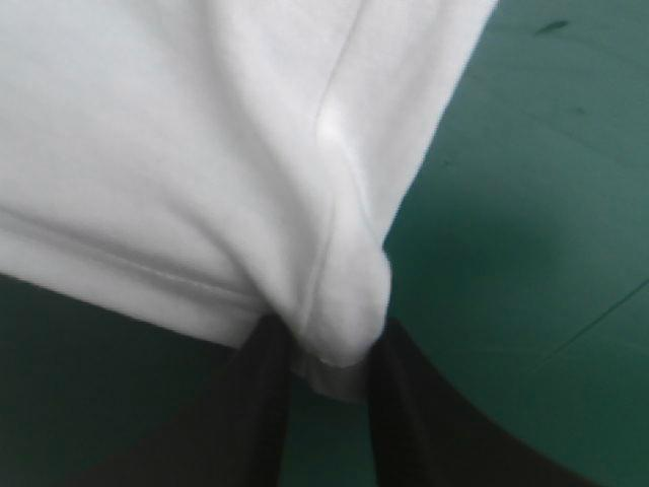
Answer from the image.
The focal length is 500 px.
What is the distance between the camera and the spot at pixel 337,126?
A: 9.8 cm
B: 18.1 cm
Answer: A
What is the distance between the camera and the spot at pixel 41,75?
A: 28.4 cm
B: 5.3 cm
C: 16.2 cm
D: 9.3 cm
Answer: D
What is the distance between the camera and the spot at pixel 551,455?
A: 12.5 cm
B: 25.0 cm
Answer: A
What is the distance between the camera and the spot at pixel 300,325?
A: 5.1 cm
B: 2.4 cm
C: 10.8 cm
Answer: C
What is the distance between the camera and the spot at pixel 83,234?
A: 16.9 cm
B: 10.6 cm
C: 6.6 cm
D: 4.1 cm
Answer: B
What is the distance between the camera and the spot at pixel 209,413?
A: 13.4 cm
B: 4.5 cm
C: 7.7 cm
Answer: C
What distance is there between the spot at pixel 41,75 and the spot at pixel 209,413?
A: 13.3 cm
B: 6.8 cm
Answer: B
